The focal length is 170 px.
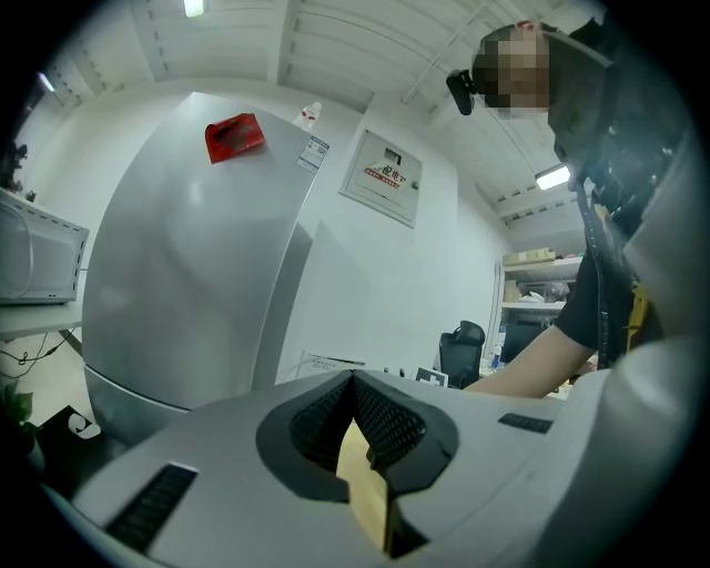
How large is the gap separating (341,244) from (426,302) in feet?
1.941

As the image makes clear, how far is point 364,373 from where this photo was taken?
99 millimetres

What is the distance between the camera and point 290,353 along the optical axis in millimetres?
673

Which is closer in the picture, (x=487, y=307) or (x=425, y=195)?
(x=425, y=195)

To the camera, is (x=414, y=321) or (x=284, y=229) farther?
(x=414, y=321)

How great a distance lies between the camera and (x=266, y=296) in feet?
1.230

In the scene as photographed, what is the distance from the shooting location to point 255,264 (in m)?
0.359

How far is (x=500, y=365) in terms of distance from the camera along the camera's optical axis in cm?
113.9

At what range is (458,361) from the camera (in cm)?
99.8

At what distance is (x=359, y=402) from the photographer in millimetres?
91

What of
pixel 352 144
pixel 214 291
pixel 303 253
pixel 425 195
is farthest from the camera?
pixel 425 195

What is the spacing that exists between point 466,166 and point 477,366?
212.2 cm

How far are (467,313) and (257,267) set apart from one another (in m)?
1.688

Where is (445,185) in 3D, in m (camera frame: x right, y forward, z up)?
(0.694, 1.078, 0.753)

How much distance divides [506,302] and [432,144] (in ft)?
5.762

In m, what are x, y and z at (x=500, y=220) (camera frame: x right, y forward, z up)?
(2.099, 1.862, 0.921)

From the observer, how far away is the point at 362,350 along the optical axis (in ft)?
2.582
